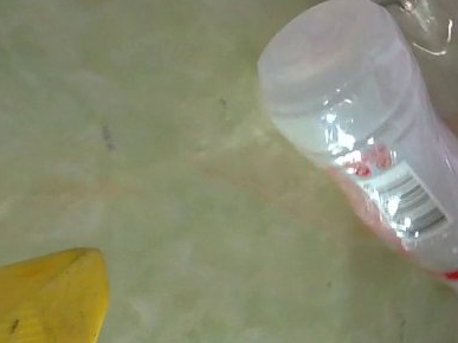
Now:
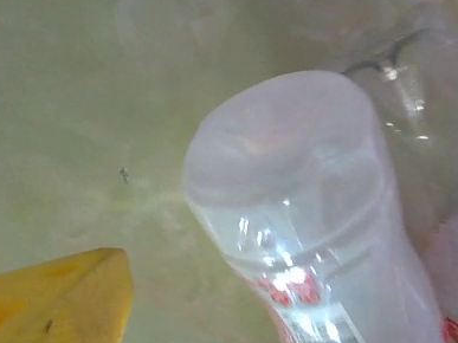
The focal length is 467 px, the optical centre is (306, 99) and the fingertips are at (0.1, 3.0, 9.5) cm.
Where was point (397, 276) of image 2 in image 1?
[438, 141]
